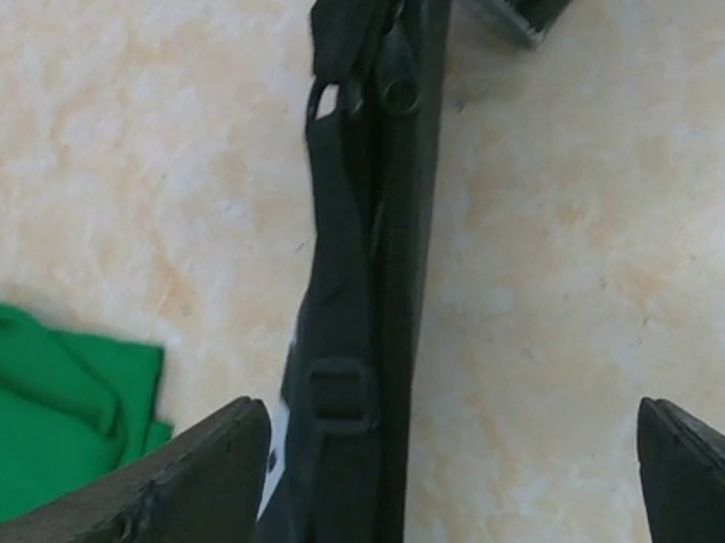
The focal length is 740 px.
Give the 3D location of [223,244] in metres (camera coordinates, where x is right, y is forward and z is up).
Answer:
(-0.080, 0.452, 0.015)

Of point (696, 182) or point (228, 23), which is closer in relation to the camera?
point (696, 182)

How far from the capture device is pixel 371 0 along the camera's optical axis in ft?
0.59

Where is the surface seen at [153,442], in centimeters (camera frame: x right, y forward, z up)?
(-12.0, 43.9, -10.0)

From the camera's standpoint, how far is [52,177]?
1.721ft

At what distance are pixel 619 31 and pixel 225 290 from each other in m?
0.26

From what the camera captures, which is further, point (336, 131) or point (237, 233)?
point (237, 233)

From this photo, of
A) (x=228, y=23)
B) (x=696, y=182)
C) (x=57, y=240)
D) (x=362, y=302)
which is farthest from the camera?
(x=57, y=240)

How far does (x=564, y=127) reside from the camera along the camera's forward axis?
369 mm

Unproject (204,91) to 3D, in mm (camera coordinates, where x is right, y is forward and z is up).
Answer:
(-95, 478, 110)

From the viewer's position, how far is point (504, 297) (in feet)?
1.21

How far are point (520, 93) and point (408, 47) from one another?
0.727 ft

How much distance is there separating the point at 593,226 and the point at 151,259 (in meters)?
0.27

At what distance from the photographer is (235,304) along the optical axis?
440 mm

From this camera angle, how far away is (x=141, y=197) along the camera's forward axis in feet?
1.60

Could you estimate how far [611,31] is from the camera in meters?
0.37

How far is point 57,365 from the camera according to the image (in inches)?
18.04

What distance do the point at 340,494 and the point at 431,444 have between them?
199 millimetres

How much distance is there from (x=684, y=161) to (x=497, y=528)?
198mm

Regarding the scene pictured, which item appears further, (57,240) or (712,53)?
(57,240)

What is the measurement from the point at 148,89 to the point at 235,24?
7.2 cm

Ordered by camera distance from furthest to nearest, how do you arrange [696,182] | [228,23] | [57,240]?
[57,240], [228,23], [696,182]

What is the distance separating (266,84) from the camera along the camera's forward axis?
0.46m
